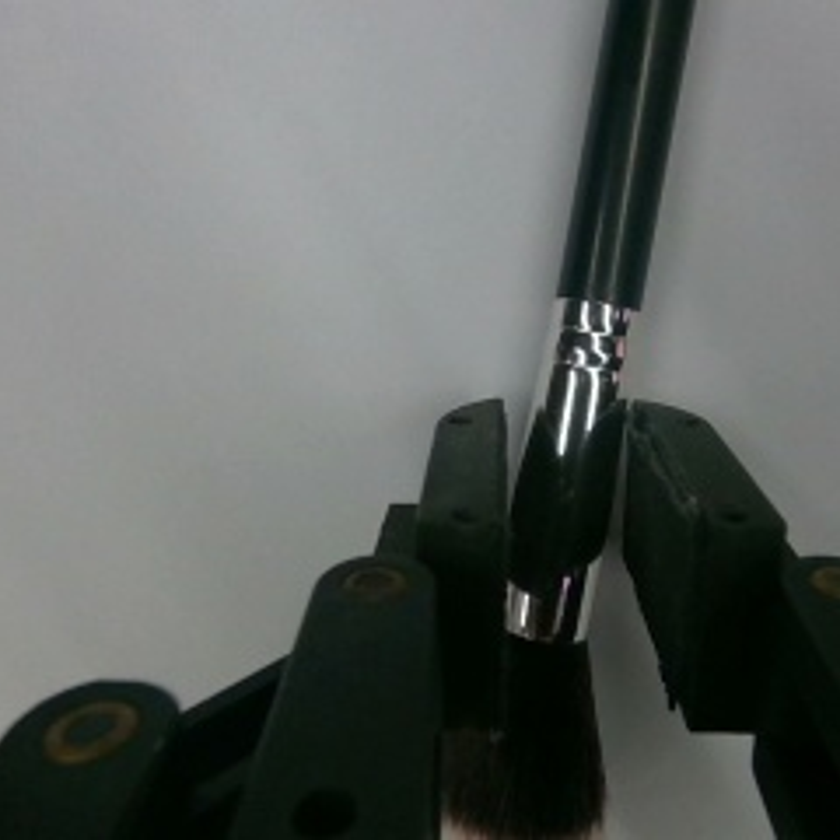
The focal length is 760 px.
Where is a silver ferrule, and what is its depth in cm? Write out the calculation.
Location: (547, 603)
Edge pixels: (535, 640), (602, 307)
Size in pixels = sqrt((602 - 535)^2 + (640 - 307)^2) = 340 px
Physical size: about 3.9 cm
Depth = focal length * physical size / size in pixels = 760 * 3.9 / 340 = 8.7 cm
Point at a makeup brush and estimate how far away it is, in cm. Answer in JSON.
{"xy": [523, 771], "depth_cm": 8.5}
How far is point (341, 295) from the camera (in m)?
0.11
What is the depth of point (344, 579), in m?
0.07
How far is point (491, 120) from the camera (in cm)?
11.1
